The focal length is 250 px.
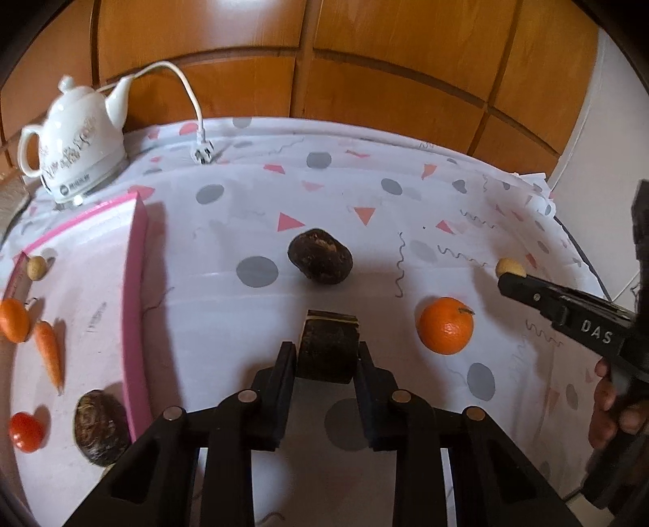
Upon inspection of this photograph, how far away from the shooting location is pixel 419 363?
0.150m

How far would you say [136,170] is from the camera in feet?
0.851

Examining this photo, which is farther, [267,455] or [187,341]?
[187,341]

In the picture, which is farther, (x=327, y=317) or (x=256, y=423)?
(x=327, y=317)

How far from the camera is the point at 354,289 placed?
183 millimetres

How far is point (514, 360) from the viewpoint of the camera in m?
0.161

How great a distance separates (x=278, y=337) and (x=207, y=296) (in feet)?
0.187

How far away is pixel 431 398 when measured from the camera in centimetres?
13.4

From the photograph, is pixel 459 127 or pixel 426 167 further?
pixel 459 127

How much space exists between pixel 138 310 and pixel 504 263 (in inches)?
10.65

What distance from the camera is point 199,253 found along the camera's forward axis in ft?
0.586

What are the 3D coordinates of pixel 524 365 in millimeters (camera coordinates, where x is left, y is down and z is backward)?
(-180, 74, -158)

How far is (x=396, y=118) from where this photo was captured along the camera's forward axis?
0.373m

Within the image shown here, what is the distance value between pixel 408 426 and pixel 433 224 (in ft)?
0.841

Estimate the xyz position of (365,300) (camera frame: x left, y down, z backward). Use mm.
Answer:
(-31, 13, -178)

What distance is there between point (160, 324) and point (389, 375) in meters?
0.140

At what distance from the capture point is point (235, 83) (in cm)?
28.6

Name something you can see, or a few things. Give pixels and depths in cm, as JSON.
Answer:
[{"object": "dark cut root chunk", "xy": [327, 350], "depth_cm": 10.5}, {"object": "dark round root", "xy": [321, 255], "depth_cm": 16.4}, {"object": "pink tray", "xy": [135, 283], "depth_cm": 13.6}, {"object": "mandarin", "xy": [446, 324], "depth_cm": 14.1}]
